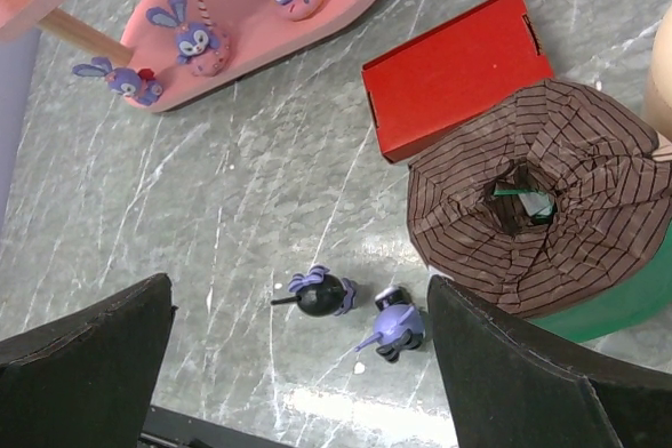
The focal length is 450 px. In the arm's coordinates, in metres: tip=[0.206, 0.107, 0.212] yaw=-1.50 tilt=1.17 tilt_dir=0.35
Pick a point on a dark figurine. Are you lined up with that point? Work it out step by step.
Dark figurine: pixel (399, 327)
Spot straight below the gripper: (472, 309)
Error right in the image ≈ -0.040 m
Error up in the image ≈ -0.013 m
Image right, in the arm's axes = (cos(yaw), sin(yaw)) = (cos(-1.50), sin(-1.50)) = (0.071, -0.997)
Image up, in the arm's axes = (-sin(yaw), cos(yaw)) = (0.997, 0.071)
Move = error right · image right + error up · image up = -0.040 · (0.071, -0.997) + (-0.013) · (0.997, 0.071) = (-0.016, 0.039) m
New position = tip + move = (0.206, 0.107) + (-0.016, 0.039) = (0.190, 0.146) m
Length of the move = √((-0.016)² + 0.039²) = 0.042 m
Lined up (within 0.02 m)? 0.042 ≥ 0.02, so no
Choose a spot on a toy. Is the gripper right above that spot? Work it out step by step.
Toy: pixel (325, 295)
Spot straight below the gripper: (472, 309)
Error right in the image ≈ -0.091 m
Error up in the image ≈ 0.009 m
Image right, in the arm's axes = (cos(yaw), sin(yaw)) = (cos(-1.50), sin(-1.50)) = (0.071, -0.997)
Image up, in the arm's axes = (-sin(yaw), cos(yaw)) = (0.997, 0.071)
Move = error right · image right + error up · image up = -0.091 · (0.071, -0.997) + 0.009 · (0.997, 0.071) = (0.003, 0.091) m
New position = tip + move = (0.206, 0.107) + (0.003, 0.091) = (0.209, 0.198) m
Length of the move = √(0.003² + 0.091²) = 0.091 m
Lined up (within 0.02 m)? 0.091 ≥ 0.02, so no
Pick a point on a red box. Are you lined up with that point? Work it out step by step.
Red box: pixel (449, 73)
Spot straight below the gripper: (472, 309)
Error right in the image ≈ 0.002 m
Error up in the image ≈ 0.171 m
Image right, in the arm's axes = (cos(yaw), sin(yaw)) = (cos(-1.50), sin(-1.50)) = (0.071, -0.997)
Image up, in the arm's axes = (-sin(yaw), cos(yaw)) = (0.997, 0.071)
Move = error right · image right + error up · image up = 0.002 · (0.071, -0.997) + 0.171 · (0.997, 0.071) = (0.171, 0.010) m
New position = tip + move = (0.206, 0.107) + (0.171, 0.010) = (0.377, 0.117) m
Length of the move = √(0.171² + 0.010²) = 0.171 m
Lined up (within 0.02 m)? 0.171 ≥ 0.02, so no
